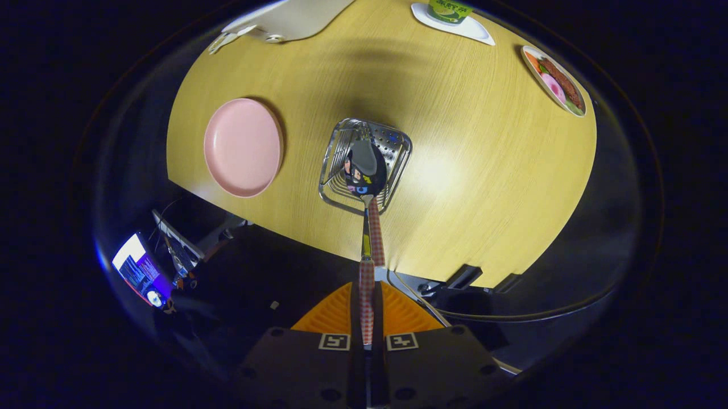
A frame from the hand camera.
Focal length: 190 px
Question: Is point (428, 208) nearer the camera than point (429, 88) is? Format: JSON
Answer: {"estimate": false}

Question: Which of point (292, 145) or point (474, 110) is the shorter distance from the camera? Format: JSON
Answer: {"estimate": "point (474, 110)"}

Question: Compute the norm of the vector from point (429, 88) to point (428, 208). Measure in cm. Format: JSON
Answer: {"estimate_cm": 21.5}

Question: For this image, determine the depth of point (344, 326). Measure in cm. Format: JSON
Answer: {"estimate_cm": 8.1}

Question: Of point (261, 132) and point (257, 190), which has the smaller depth? Format: JSON
Answer: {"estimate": "point (261, 132)"}

Question: What's the length of the vector from point (257, 190) to point (261, 132) (cm)? Format: JSON
Answer: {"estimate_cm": 12.2}

